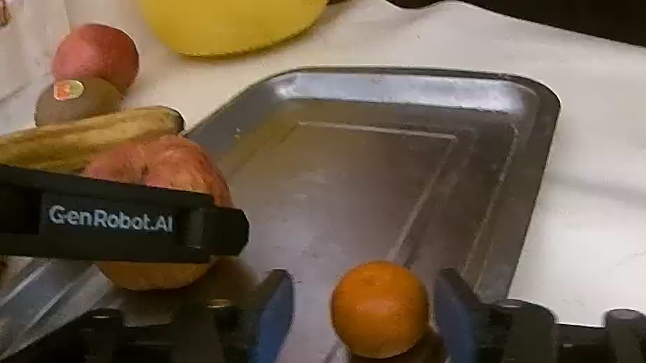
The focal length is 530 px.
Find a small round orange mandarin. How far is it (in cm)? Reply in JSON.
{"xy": [379, 308], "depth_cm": 15.8}
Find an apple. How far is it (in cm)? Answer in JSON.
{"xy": [162, 165], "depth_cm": 19.4}
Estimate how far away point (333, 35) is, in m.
0.449
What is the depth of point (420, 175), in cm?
25.6
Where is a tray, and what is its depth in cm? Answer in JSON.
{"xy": [400, 95], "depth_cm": 32.5}
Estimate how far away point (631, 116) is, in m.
0.286
